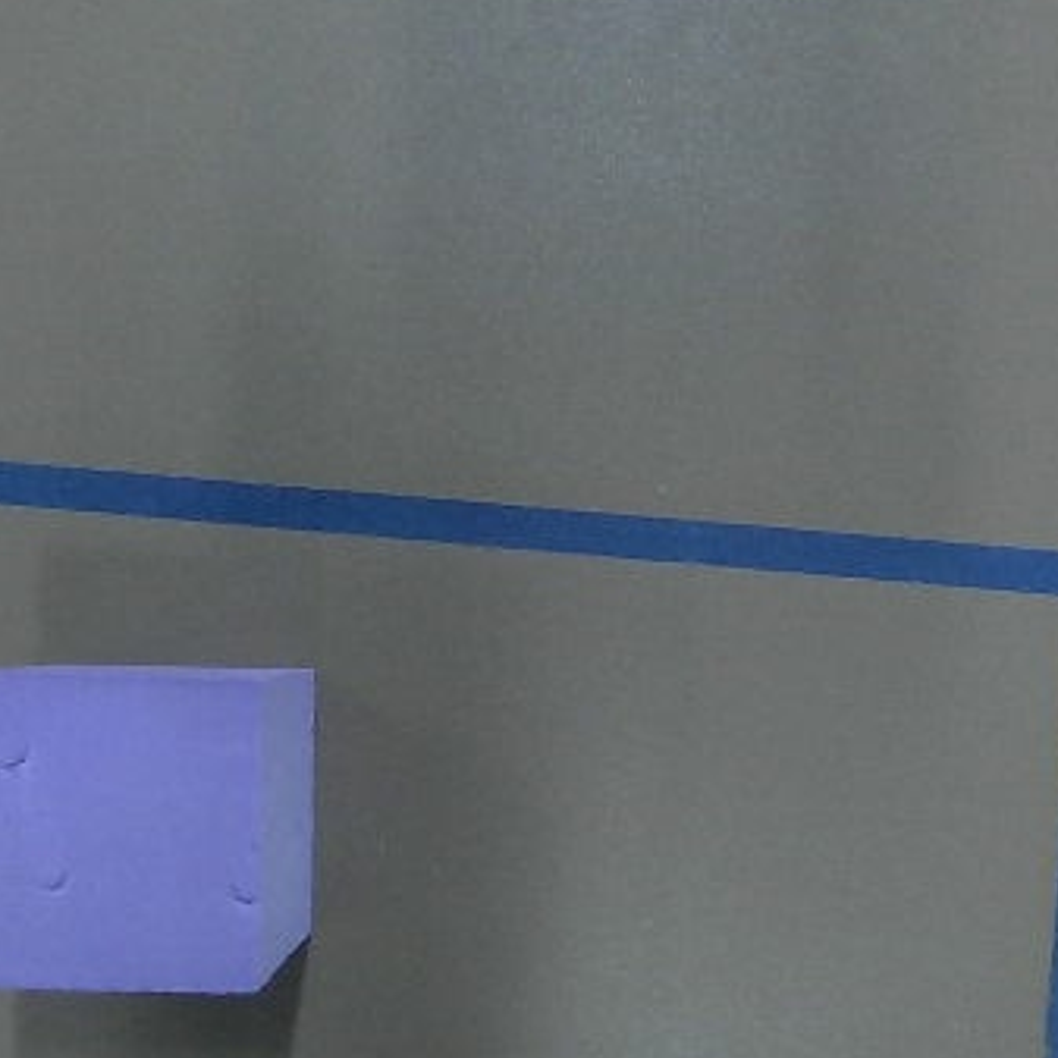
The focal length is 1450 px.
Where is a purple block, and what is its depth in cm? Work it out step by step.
Pixel: (127, 808)
Opposite edges: (124, 991), (129, 670)
Size in the image = sqrt((129 - 124)^2 + (991 - 670)^2) = 321 px
Real size ≈ 6.1 cm
Distance = focal length * real size / size in the image = 1450 * 6.1 / 321 = 27.6 cm
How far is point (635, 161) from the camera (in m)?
0.34
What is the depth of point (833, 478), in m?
0.34
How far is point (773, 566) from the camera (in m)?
0.34
